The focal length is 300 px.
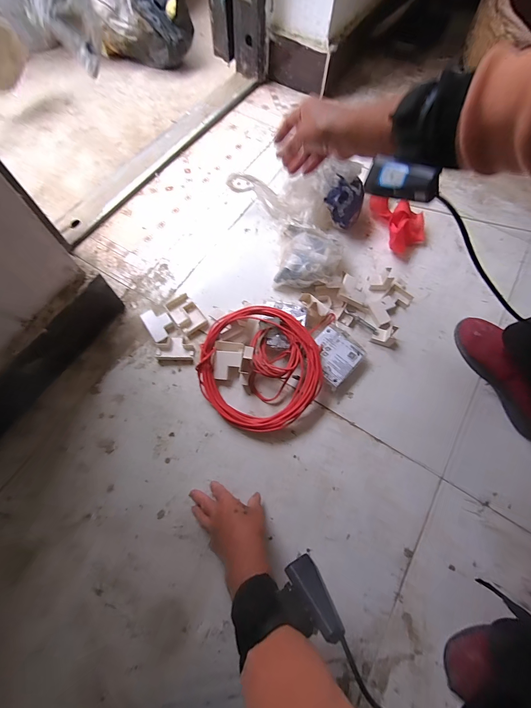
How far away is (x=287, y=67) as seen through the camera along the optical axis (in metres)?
0.797

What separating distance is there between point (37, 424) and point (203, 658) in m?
0.422

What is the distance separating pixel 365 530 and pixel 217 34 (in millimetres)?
1225

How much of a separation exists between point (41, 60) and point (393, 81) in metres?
1.130

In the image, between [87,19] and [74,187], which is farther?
[74,187]

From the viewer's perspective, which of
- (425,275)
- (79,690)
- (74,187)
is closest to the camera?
(79,690)

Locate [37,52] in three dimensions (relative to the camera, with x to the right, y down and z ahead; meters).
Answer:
(-0.753, -0.992, 0.981)

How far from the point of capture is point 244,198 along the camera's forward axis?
67.8 centimetres

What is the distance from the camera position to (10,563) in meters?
0.424

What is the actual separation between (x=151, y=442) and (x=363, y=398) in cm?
37.0

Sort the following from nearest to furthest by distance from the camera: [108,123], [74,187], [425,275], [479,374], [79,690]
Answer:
[79,690] < [479,374] < [425,275] < [74,187] < [108,123]

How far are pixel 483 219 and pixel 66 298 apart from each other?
87.0 cm

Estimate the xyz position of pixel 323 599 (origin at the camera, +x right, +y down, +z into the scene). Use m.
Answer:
(0.056, 0.237, 0.287)

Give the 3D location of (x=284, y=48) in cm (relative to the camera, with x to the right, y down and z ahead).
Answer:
(4.9, -78.0, 75.9)

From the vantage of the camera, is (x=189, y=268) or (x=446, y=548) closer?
(x=446, y=548)

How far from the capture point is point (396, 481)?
0.485m

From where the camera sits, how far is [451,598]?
1.386ft

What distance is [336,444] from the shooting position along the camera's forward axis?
504mm

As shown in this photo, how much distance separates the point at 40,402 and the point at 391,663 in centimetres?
65.2

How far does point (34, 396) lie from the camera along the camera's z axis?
1.650 ft

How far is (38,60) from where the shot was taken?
975 millimetres

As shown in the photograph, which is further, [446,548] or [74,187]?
[74,187]

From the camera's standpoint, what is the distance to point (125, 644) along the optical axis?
39.9 cm
